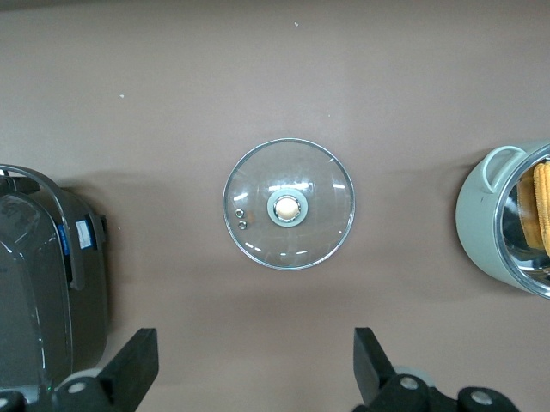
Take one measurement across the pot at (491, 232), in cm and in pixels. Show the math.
Physical size ≈ 20.6 cm
Opposite edges: (502, 147), (502, 281)
Apparent size = 281 - 147 = 134 px
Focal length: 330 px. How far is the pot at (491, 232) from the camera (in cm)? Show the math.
Distance = focal length · physical size / apparent size = 330 · 20.6 / 134 = 50.7 cm
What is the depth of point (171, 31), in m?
0.594
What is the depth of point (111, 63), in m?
0.603
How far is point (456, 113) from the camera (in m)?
0.584
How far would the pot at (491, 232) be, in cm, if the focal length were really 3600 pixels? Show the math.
Distance = focal length · physical size / apparent size = 3600 · 20.6 / 134 = 553.4 cm
